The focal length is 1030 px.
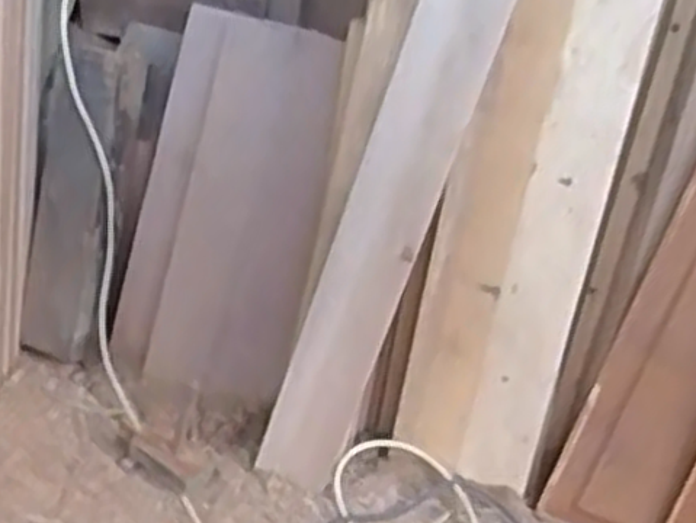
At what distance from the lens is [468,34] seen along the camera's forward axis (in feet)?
3.966

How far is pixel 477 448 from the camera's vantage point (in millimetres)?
1487

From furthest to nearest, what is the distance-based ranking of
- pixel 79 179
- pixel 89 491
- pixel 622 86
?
pixel 79 179, pixel 89 491, pixel 622 86

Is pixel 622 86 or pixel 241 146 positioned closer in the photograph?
pixel 622 86

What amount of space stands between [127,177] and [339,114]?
382mm

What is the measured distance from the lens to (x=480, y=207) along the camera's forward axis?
54.12 inches

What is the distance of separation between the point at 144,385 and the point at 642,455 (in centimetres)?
73.5

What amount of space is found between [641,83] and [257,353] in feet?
2.089

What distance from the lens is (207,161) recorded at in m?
1.550

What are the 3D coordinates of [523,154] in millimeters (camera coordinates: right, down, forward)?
(220, -135, 1335)

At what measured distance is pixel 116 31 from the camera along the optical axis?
1604 mm

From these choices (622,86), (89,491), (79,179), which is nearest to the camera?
(622,86)

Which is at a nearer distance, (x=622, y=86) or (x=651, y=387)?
(x=622, y=86)

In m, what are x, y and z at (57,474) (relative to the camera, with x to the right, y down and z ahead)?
(-0.407, 0.299, 1.411)

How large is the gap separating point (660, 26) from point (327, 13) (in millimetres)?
497

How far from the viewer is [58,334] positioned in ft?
5.132

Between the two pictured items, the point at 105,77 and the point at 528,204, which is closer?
the point at 528,204

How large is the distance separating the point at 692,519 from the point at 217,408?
67.7 cm

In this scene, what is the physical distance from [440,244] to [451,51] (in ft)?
0.892

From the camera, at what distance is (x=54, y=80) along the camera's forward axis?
4.988 ft

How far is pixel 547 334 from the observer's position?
1.422 metres

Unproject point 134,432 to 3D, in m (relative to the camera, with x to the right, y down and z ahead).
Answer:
(-0.310, 0.248, 1.473)

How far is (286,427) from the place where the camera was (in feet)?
4.810
